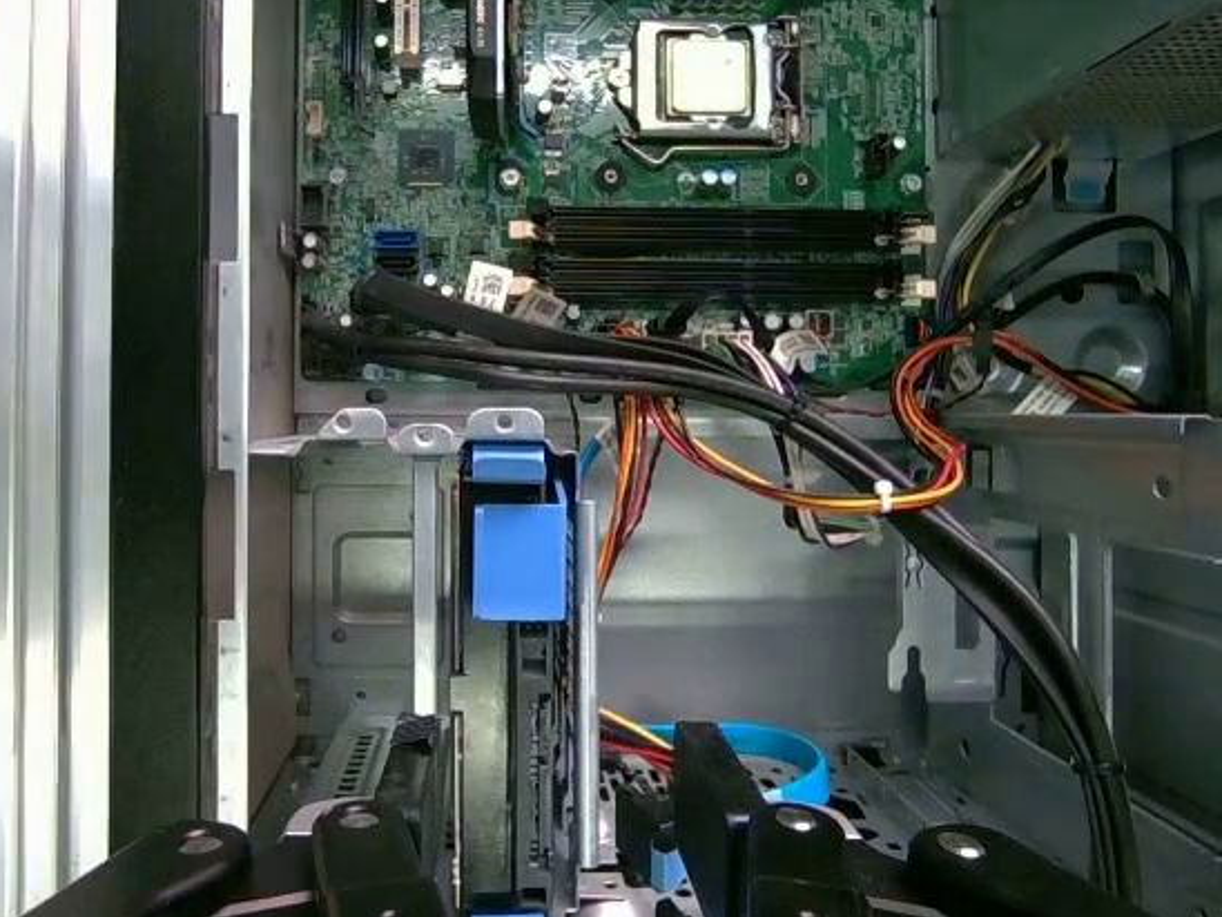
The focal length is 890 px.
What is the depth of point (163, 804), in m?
0.178
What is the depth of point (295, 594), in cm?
34.6
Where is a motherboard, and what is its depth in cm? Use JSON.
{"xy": [614, 88], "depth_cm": 33.9}
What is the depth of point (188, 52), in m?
0.182
